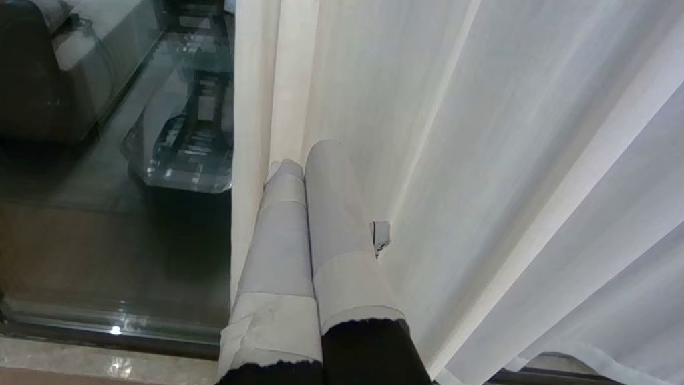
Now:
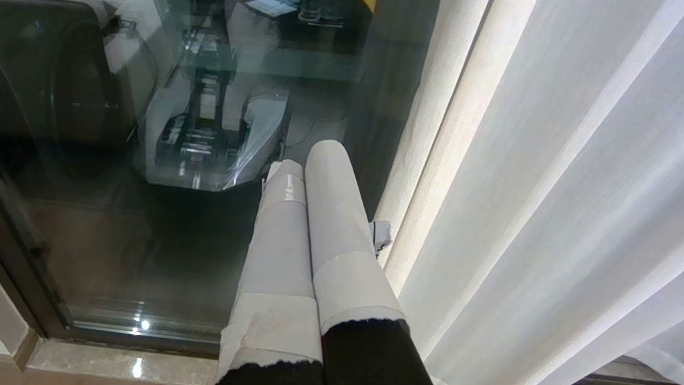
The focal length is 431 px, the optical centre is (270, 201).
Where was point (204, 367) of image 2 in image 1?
[142, 362]
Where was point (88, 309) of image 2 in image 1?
[31, 304]
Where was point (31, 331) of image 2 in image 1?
out of view
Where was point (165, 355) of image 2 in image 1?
[104, 350]
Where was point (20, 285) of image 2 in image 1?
out of view
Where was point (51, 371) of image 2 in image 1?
out of view
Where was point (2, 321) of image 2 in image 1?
out of view
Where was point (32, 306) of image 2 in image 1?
out of view
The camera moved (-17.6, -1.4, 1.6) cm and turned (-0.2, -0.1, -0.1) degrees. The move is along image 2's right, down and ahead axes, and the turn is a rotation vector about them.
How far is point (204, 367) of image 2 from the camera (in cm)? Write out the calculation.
Match in image 1: (142, 362)
Lens distortion: small
With the camera's turn undone = (142, 362) rotated by (0.2, 0.1, 0.1) degrees = (143, 360)
Parallax in x = 143 - 204 = -61 px
Pixels from centre = 143 - 270 = -127 px
Depth = (focal length · move right - pixels from centre · move ahead) / parallax = (431 · (-17.6) - (-127) · 1.6) / (-61) = (-7585.6 - (-203.2)) / (-61) = -7382.4 / (-61) = 121.0 cm
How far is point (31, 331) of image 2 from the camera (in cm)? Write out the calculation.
Match in image 1: out of view, so can't triangulate
Depth ≈ 118.8 cm
